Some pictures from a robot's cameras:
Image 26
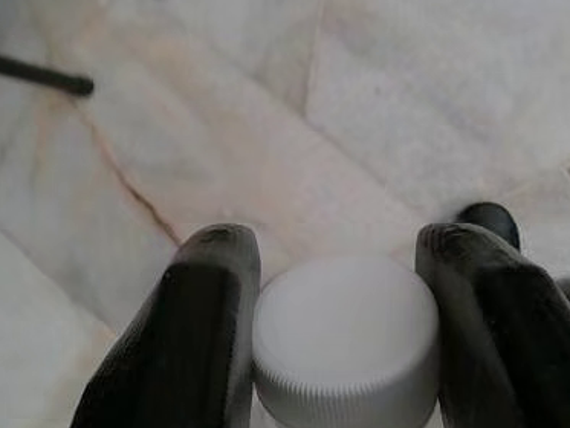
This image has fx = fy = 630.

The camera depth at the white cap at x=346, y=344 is 8 centimetres.
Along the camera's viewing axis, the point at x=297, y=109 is 66 centimetres out.
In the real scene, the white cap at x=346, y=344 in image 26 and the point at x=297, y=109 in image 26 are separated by 59 centimetres, point to point.
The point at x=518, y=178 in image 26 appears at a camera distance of 62 centimetres.
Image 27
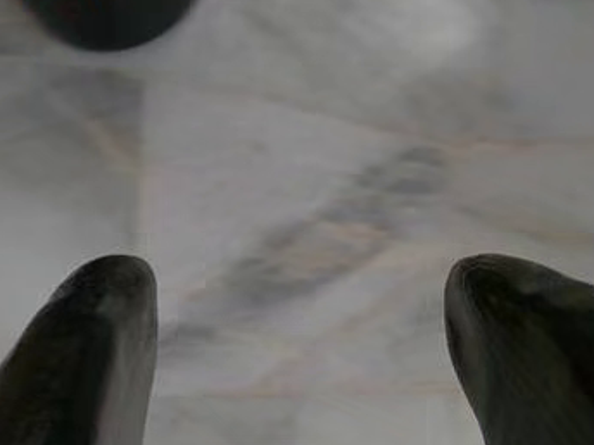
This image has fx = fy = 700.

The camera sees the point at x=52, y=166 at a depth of 80 centimetres.
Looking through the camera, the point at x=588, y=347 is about 7 centimetres away.
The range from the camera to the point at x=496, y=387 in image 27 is 9 centimetres.
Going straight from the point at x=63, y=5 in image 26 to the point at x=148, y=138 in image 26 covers 22 centimetres.
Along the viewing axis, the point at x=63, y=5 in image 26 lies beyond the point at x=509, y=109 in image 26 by 13 centimetres.
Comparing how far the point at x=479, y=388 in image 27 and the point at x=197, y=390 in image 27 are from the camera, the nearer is the point at x=479, y=388 in image 27.
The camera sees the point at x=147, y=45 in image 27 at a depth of 84 centimetres.
